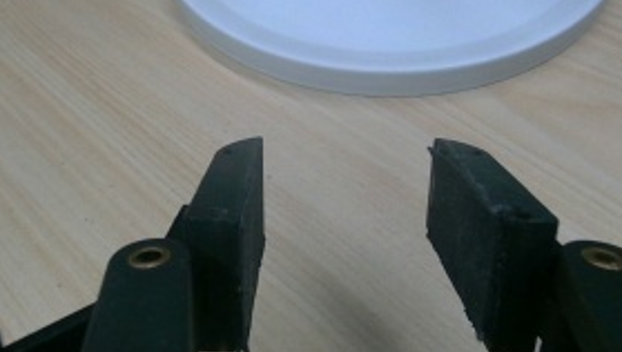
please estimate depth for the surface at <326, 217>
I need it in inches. 6.0 in
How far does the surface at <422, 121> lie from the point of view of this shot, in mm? 170 mm
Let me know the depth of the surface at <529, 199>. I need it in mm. 75 mm
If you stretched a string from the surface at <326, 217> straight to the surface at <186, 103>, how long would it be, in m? 0.071 m
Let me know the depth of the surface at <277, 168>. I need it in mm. 163 mm
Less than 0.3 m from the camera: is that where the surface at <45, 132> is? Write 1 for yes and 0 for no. 1
